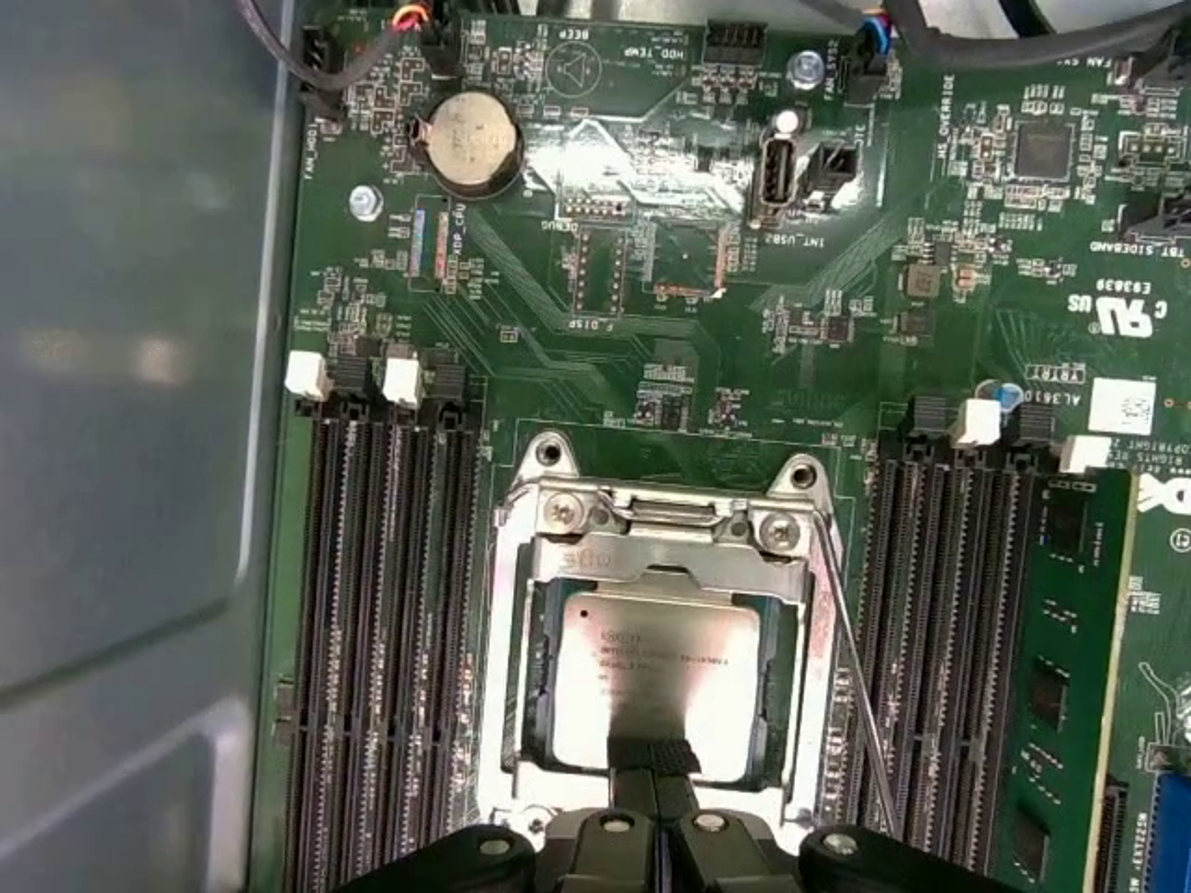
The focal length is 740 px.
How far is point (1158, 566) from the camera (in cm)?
15.8
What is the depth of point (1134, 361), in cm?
15.7
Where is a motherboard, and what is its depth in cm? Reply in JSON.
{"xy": [721, 335], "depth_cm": 16.2}
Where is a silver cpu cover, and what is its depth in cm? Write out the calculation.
Position in the image: (655, 575)
Edge pixels: (488, 632), (832, 659)
Size in pixels = √((832 - 488)² + (659 - 632)²) = 345 px
Real size ≈ 7.6 cm
Depth = focal length × real size / size in pixels = 740 × 7.6 / 345 = 16.3 cm
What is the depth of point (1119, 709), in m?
0.159
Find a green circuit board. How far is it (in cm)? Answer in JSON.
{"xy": [609, 298], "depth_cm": 16.3}
